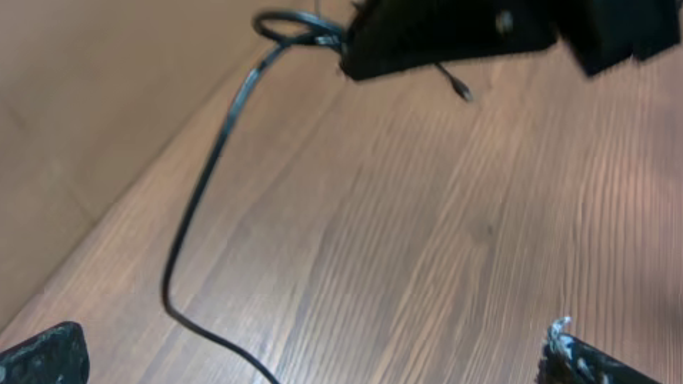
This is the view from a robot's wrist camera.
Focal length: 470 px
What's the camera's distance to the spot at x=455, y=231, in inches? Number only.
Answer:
23.5
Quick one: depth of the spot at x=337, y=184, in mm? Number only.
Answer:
624
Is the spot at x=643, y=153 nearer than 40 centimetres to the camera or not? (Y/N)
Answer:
N
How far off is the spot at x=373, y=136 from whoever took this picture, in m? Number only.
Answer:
0.677
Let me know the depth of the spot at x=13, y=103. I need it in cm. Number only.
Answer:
40.1
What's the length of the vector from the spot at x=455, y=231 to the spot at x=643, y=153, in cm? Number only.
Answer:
32.9
